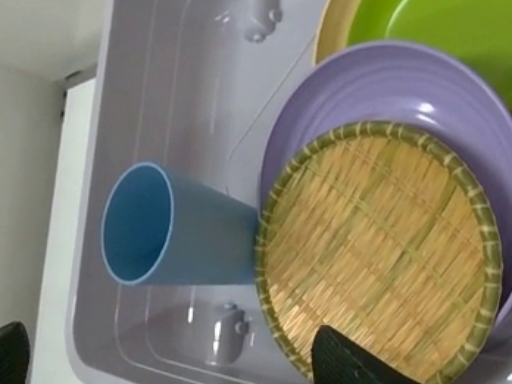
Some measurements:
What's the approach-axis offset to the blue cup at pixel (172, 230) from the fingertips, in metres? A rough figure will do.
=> Approximately 0.17 metres.
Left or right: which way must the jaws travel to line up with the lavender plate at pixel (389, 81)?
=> Right.
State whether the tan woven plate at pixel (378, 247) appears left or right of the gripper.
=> Right.
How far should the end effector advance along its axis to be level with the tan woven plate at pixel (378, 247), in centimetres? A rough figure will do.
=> Approximately 16 centimetres.
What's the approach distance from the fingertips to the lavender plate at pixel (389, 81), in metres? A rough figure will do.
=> Approximately 0.22 metres.
